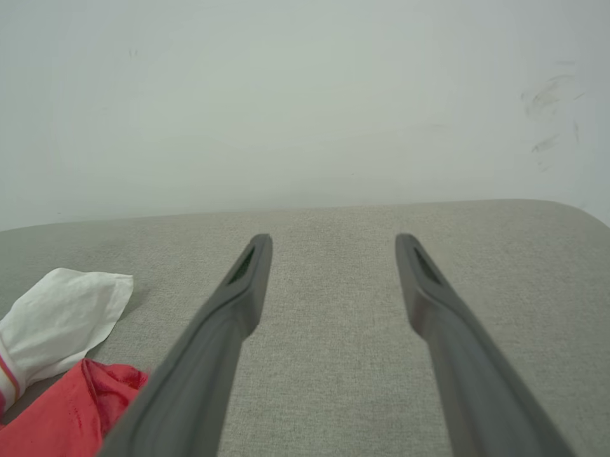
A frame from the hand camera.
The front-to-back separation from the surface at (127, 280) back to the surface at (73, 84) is 28 cm.
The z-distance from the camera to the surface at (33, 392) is 28 cm.
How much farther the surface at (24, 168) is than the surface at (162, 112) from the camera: 13 cm.
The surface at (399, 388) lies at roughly 23 cm from the camera.
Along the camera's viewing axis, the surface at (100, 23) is 56 cm out.
